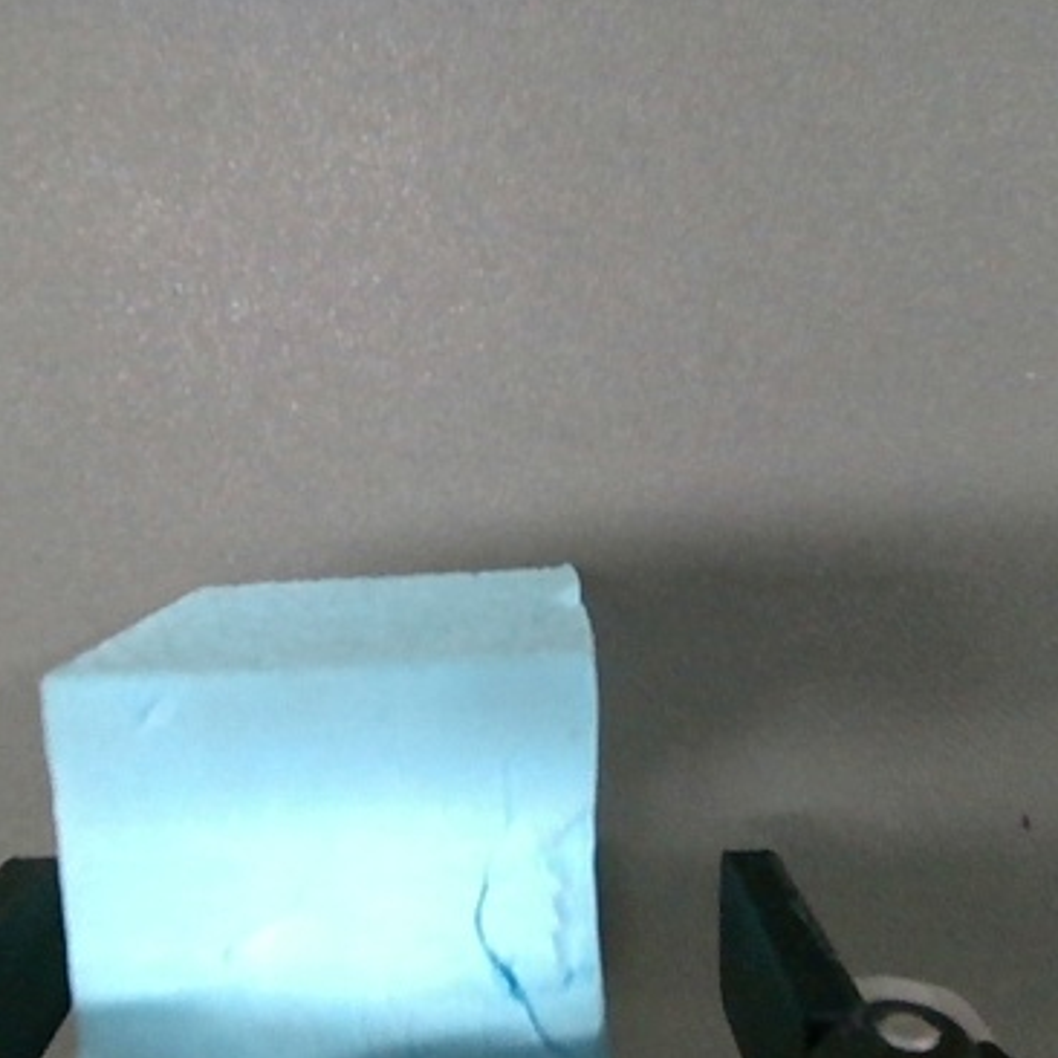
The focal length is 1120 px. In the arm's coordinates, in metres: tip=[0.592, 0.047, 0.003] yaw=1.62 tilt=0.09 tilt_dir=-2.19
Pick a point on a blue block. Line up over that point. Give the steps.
Blue block: pixel (313, 781)
Going straight down, the gripper lands at: (398, 927)
Error right in the image ≈ 0.000 m
Error up in the image ≈ 0.037 m
Image right, in the arm's axes = (cos(yaw), sin(yaw)) = (cos(1.62), sin(1.62)) = (-0.049, 0.999)
Image up, in the arm's axes = (-sin(yaw), cos(yaw)) = (-0.999, -0.049)
Move = error right × image right + error up × image up = 0.000 × (-0.049, 0.999) + 0.037 × (-0.999, -0.049) = (-0.037, -0.002) m
Goal = tip + move = (0.592, 0.047) + (-0.037, -0.002) = (0.555, 0.045) m
Distance to move = √((-0.037)² + (-0.002)²) = 0.037 m
Already lined up (within 0.02 m)? 0.037 ≥ 0.02, so no
